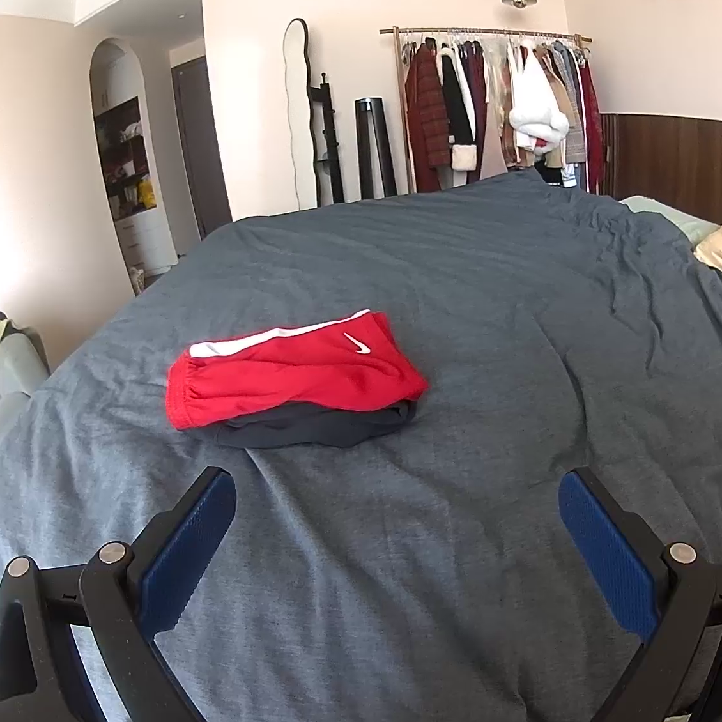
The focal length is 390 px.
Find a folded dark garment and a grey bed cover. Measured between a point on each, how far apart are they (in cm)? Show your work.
Folded dark garment: pixel (318, 428), depth: about 41.1 cm
Grey bed cover: pixel (464, 321), depth: about 63.4 cm
Difference in the image plane: about 23.7 cm
Depth difference = 63.4 - 41.1 = 22.3 cm
Total distance = sqrt(difference in the image plane^2 + depth difference^2) = sqrt(23.7^2 + 22.3^2) = 32.5 cm
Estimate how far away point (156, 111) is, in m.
2.59
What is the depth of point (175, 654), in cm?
18.6
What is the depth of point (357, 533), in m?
0.28
